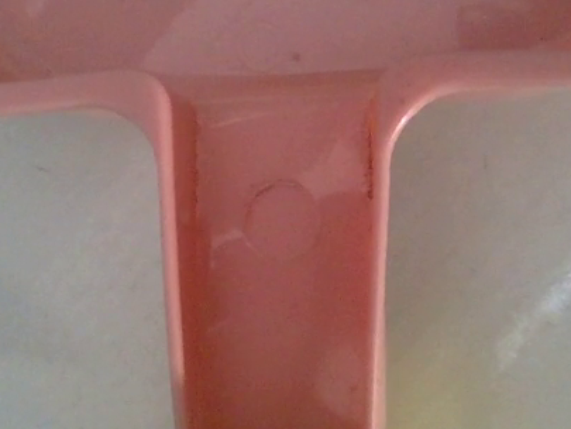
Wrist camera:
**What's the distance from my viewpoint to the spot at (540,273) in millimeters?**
About 95 mm from the camera.

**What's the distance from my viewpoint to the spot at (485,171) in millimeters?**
About 94 mm from the camera.

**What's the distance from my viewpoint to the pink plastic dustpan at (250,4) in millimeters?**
About 98 mm from the camera.

